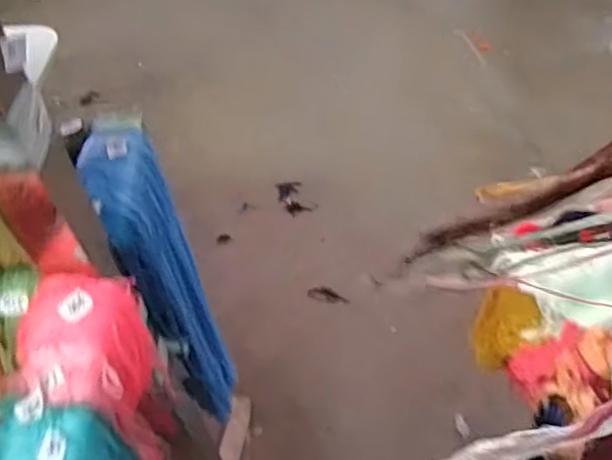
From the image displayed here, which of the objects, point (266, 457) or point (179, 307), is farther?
point (266, 457)

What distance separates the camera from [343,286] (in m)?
1.71

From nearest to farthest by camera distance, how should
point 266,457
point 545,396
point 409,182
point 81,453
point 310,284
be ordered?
point 81,453 → point 545,396 → point 266,457 → point 310,284 → point 409,182

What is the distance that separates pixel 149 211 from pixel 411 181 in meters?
2.18

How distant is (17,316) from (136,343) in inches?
4.22

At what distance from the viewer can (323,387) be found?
1628 millimetres

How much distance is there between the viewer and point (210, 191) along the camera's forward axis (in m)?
1.88

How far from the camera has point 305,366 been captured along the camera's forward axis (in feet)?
5.41

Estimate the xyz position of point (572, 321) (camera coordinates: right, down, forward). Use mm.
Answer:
(415, 143, 958)

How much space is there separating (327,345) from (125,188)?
112.0cm

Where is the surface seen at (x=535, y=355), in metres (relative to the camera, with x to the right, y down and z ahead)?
(0.355, 0.194, 0.950)

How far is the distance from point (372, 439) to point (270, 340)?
36.9cm

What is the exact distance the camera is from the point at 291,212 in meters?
1.86

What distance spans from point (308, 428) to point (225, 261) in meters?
0.50

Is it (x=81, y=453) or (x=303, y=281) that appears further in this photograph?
(x=303, y=281)

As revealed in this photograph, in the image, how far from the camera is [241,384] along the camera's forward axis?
1623mm

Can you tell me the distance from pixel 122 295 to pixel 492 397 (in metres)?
1.17

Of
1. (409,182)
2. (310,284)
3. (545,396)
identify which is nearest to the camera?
(545,396)

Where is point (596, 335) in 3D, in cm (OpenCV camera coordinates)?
(44.0, 16.0, 93.0)

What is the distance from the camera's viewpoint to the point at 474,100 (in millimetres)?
2456

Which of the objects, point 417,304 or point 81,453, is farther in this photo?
point 417,304

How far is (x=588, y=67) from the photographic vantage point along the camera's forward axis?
7.995 ft

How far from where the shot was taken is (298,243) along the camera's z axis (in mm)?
1790
